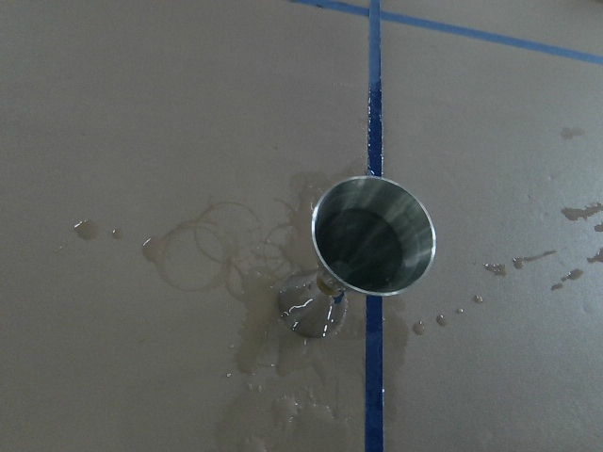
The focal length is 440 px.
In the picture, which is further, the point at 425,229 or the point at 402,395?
the point at 402,395

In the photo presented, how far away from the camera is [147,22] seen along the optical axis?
32.9 centimetres

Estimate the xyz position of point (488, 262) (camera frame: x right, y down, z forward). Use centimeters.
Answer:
(12.7, 2.3, 29.8)

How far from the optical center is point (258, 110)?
0.315 m

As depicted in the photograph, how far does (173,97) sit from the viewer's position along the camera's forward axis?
1.008 ft

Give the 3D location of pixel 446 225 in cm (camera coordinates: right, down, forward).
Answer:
(10.0, -0.2, 30.3)

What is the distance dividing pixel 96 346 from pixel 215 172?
4.95 inches

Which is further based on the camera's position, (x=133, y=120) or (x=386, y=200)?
(x=133, y=120)

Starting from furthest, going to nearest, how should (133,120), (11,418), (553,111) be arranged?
(553,111)
(133,120)
(11,418)

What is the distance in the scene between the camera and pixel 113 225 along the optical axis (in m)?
0.265

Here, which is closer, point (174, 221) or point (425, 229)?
point (425, 229)

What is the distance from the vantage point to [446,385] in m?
0.260

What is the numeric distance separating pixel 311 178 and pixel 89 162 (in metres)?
0.143

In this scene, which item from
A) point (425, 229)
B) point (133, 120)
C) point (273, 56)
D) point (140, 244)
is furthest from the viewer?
point (273, 56)

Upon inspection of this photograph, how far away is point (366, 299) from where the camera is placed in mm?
273

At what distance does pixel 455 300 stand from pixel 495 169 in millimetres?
112

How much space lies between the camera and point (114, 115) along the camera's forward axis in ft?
0.965

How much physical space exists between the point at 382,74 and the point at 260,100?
0.102 metres

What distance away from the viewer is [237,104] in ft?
1.030

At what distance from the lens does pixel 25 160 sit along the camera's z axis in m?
0.272

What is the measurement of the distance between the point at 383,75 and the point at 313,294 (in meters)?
0.190

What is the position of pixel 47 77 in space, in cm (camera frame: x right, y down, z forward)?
(-17.3, -10.3, 29.7)
